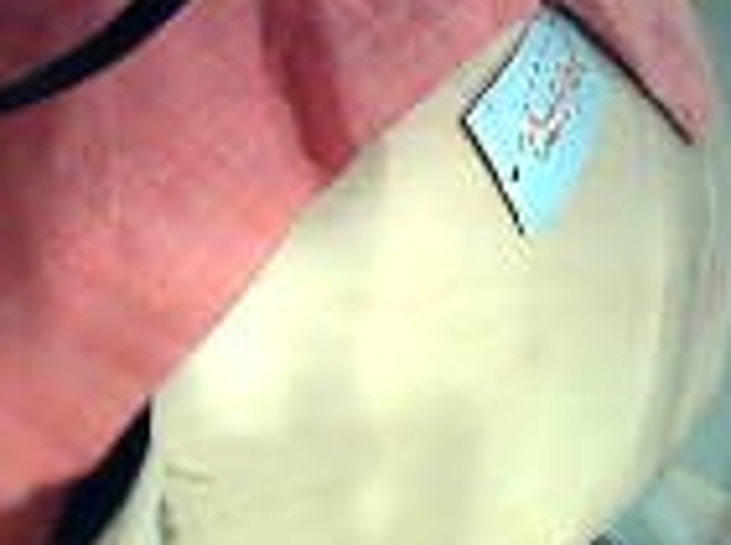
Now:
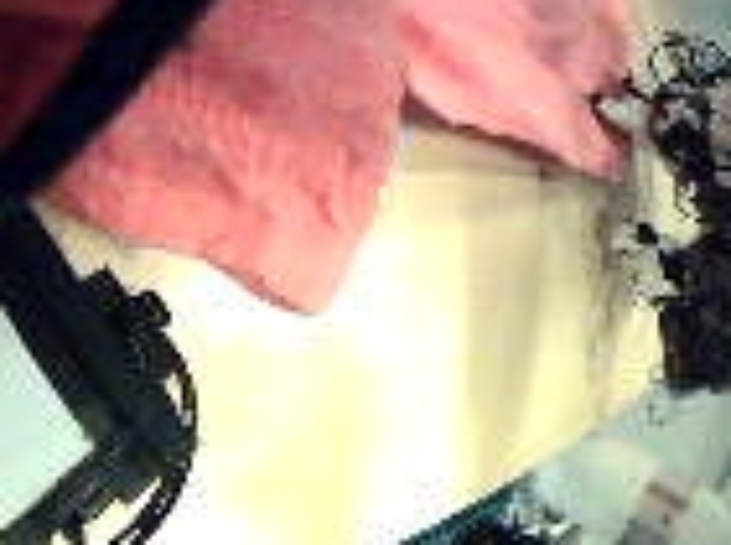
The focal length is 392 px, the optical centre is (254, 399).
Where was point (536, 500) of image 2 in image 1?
[602, 542]
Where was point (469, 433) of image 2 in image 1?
[586, 492]
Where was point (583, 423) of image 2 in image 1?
[659, 458]
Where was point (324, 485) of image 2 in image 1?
out of view
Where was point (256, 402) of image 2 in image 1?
[410, 502]
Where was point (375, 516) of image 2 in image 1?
out of view
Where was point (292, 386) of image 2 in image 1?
[453, 474]
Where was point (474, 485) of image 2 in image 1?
[576, 544]
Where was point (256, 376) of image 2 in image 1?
[417, 467]
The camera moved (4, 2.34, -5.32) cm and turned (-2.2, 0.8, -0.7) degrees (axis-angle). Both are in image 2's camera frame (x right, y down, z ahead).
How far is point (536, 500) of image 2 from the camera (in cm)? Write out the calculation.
Same point in image 1: (602, 542)
Lens distortion: too large to triangulate
Depth by eye ≈ 34.9 cm
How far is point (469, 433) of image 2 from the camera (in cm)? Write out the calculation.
Same point in image 1: (586, 492)
Lens distortion: too large to triangulate
Depth by eye ≈ 21.9 cm
